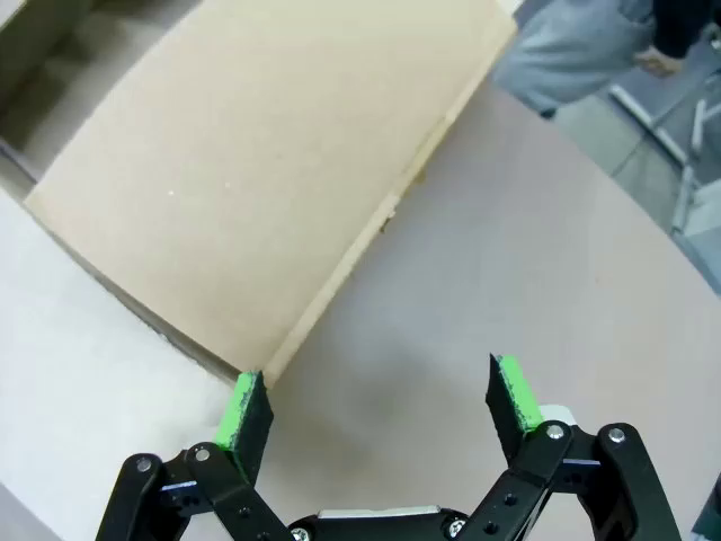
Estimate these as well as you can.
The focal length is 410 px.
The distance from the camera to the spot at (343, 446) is 25.4 cm.
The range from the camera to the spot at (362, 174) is 16.2 cm.
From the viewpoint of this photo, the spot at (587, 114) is 139.8 cm away.
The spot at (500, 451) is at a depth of 26.6 cm.
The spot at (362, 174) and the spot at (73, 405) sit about 15.7 cm from each other.
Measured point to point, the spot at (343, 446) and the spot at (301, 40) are 23.4 cm apart.
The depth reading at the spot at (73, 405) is 13.8 cm.
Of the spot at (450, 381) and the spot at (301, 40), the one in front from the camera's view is the spot at (301, 40).
